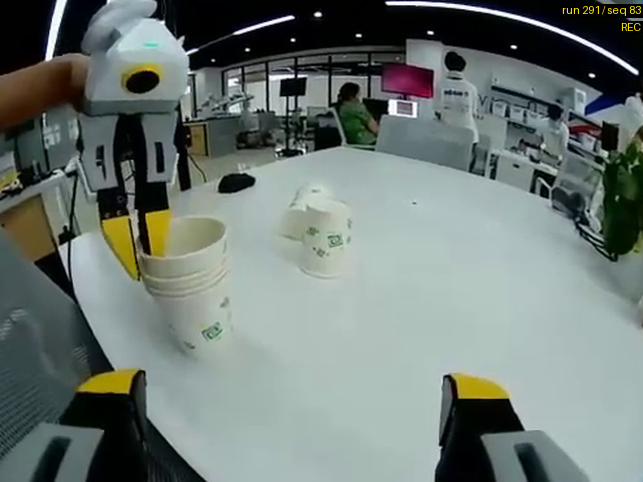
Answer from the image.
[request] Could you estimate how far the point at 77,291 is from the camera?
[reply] 10.6 inches
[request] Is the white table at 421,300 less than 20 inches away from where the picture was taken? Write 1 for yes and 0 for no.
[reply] 1
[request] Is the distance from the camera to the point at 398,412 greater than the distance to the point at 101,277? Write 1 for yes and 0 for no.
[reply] 0
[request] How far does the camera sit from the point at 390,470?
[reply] 5.5 inches
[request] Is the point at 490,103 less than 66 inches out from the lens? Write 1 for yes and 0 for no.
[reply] 0
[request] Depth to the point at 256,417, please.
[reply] 6.9 inches
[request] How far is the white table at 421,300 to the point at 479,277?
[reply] 5.0 inches
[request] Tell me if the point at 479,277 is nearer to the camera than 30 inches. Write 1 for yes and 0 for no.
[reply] 1
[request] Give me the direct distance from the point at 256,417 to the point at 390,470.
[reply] 4.4 inches
